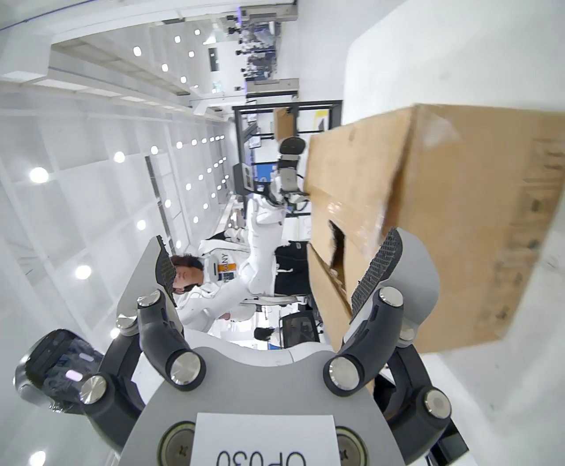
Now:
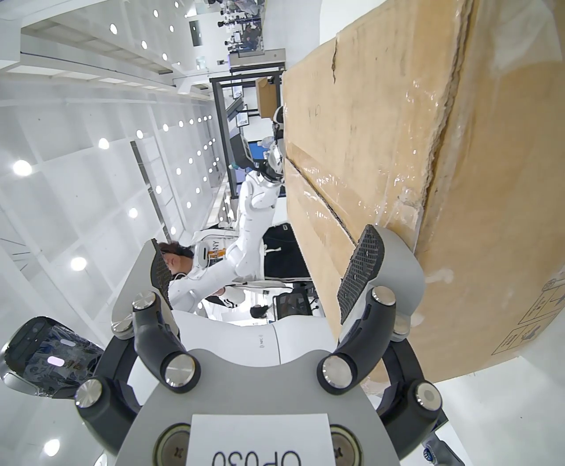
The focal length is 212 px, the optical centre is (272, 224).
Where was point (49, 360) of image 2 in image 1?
[68, 374]
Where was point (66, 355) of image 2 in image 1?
[85, 370]
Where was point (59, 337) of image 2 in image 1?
[79, 351]
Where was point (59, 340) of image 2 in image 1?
[78, 354]
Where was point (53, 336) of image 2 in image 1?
[73, 350]
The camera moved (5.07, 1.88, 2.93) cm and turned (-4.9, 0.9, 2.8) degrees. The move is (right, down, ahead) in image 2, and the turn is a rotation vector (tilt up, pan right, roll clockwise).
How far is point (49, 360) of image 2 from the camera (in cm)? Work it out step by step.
In image 1: (68, 374)
Lens distortion: too large to triangulate
Depth by eye ≈ 44.6 cm
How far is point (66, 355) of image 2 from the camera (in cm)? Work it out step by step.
In image 1: (85, 370)
Lens distortion: too large to triangulate
Depth by eye ≈ 47.1 cm
